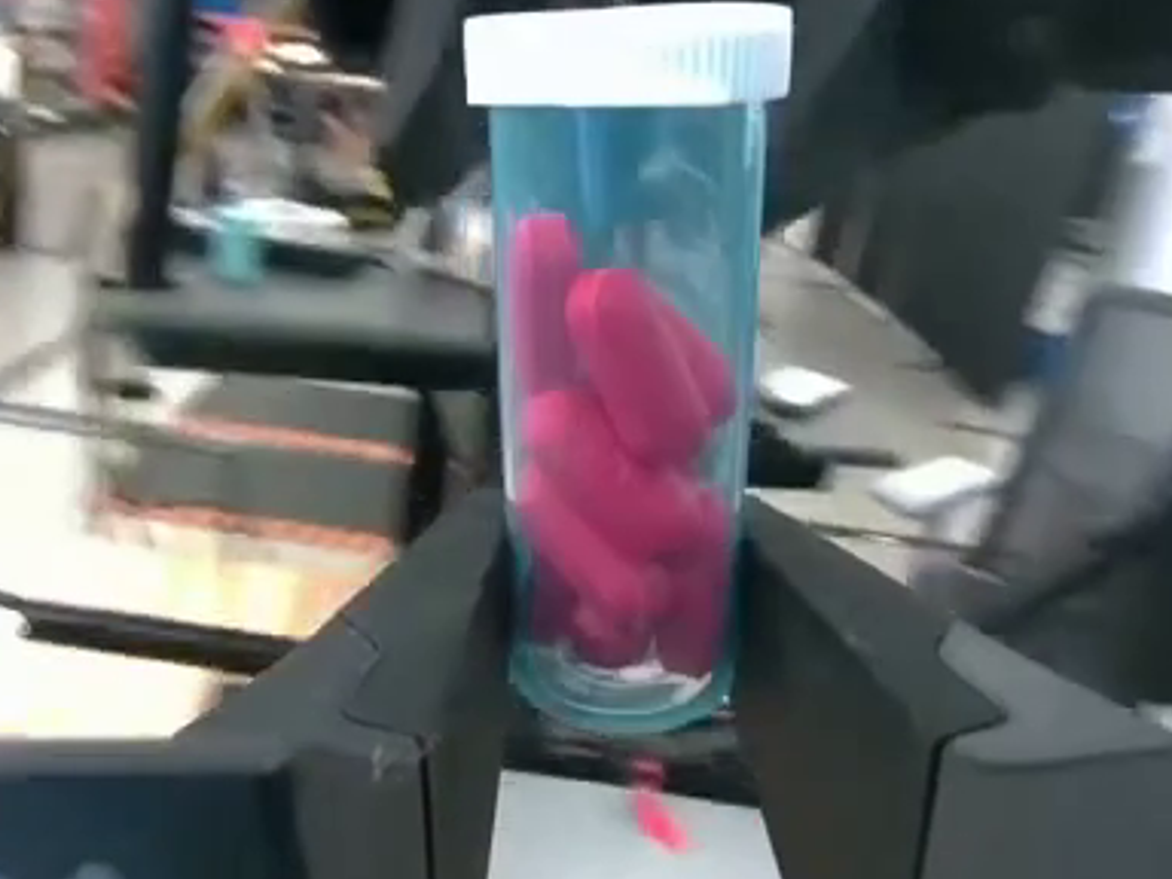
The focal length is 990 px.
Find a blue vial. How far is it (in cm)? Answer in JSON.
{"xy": [627, 93], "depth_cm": 7.2}
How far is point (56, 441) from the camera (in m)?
2.719
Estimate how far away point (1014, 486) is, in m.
1.793
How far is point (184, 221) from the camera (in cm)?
94.6
